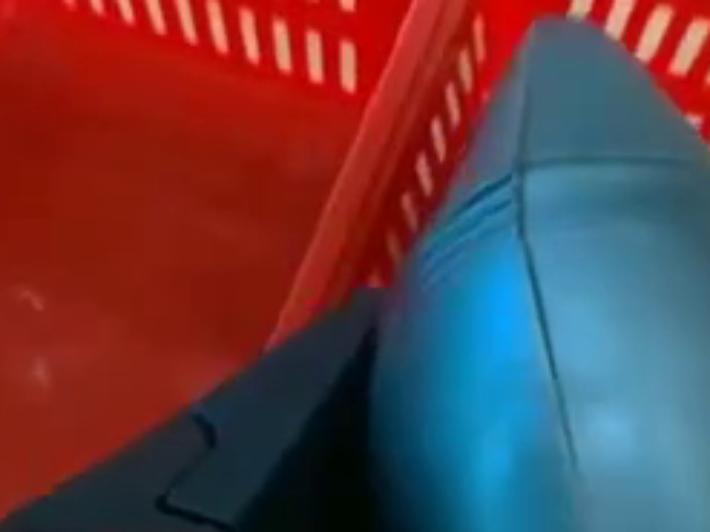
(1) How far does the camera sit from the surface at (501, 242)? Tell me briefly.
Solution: Close to 77 mm.
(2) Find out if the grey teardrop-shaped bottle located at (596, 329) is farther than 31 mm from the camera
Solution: yes
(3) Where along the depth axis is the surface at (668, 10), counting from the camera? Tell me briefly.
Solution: 149 mm or so.
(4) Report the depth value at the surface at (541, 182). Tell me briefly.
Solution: Estimated at 81 mm.
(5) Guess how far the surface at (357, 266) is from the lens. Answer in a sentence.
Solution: The surface at (357, 266) sits about 138 mm away.
